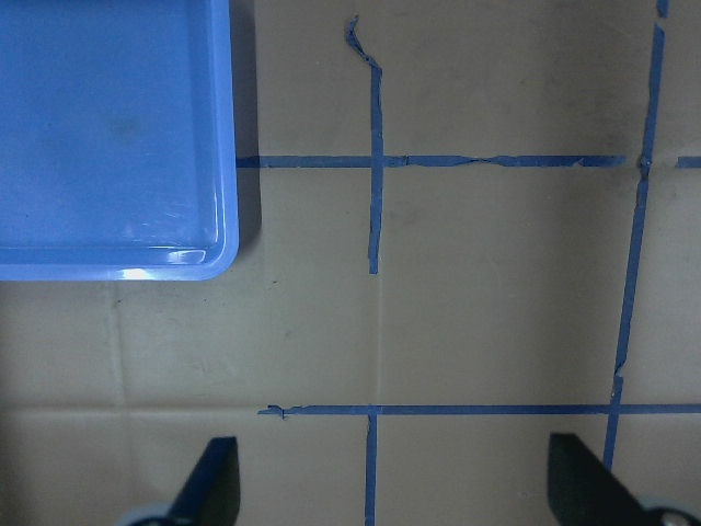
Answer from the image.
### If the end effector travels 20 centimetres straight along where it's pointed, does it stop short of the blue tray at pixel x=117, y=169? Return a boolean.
True

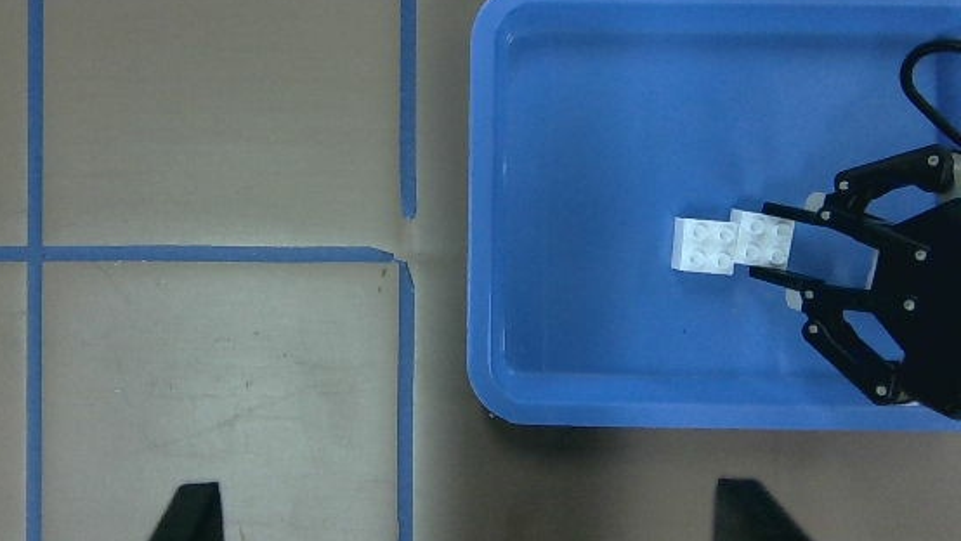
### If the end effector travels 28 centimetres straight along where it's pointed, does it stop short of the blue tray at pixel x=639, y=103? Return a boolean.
True

